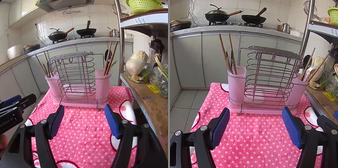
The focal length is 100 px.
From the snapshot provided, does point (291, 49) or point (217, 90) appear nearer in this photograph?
point (217, 90)

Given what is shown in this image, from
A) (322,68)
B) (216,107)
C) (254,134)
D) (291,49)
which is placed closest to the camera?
(254,134)

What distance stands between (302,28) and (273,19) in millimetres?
525

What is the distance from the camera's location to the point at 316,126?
1.024ft

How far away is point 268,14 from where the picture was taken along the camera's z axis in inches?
48.57

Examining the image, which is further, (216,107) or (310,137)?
(216,107)

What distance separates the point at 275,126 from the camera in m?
0.325

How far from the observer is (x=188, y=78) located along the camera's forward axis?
991 millimetres

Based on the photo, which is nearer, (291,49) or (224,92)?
(224,92)

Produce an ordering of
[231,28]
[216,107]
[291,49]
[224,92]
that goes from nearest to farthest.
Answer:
1. [216,107]
2. [224,92]
3. [231,28]
4. [291,49]

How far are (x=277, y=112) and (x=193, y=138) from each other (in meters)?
0.319

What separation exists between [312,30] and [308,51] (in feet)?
2.047

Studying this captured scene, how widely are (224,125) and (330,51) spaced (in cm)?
81.1

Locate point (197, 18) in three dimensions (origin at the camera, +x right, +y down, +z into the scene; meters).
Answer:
(-0.883, -1.000, 1.037)

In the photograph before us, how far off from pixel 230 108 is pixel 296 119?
11.15 inches

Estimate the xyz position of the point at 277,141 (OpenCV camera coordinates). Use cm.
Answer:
(7.8, 19.1, 27.2)

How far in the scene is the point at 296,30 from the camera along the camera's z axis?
0.996m

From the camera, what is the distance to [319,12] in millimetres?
661

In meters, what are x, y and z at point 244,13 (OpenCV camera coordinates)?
(-0.149, -1.077, 1.171)

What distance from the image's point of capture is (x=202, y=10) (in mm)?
990

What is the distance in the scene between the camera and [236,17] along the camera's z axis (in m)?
1.190

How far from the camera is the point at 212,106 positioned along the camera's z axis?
0.360 meters

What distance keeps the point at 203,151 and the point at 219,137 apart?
1.15 inches
